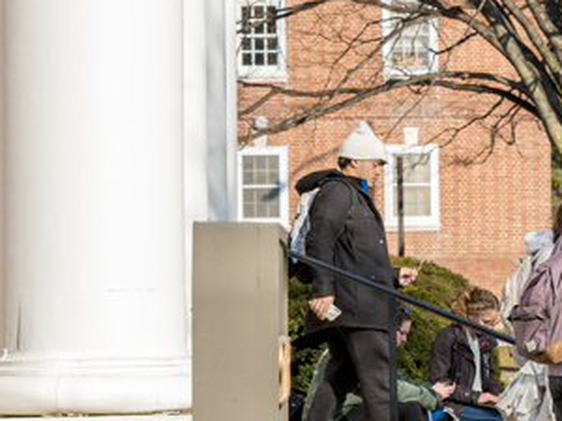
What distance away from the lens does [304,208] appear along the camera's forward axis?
697 inches

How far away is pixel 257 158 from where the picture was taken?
70.5 metres

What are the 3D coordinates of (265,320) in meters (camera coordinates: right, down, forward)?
(-0.04, 0.30, 9.39)

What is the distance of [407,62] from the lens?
63949mm

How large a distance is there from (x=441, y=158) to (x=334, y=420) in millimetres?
51142

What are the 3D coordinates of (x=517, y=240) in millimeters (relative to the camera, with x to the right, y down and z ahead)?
(4863, 614, 69973)

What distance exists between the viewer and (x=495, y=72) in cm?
6965

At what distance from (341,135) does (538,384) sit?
5067 cm

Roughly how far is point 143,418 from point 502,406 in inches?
200

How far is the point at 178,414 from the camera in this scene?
45.6 feet

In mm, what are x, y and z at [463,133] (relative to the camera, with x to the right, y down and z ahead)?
(3732, -1569, 69744)

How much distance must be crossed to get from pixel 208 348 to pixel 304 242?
7886 millimetres

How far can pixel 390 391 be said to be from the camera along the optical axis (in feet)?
52.6

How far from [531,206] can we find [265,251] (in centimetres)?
6071

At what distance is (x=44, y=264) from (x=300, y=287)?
14525 mm

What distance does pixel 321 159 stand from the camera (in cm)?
6988

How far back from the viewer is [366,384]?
1688 cm

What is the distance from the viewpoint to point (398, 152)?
227 feet
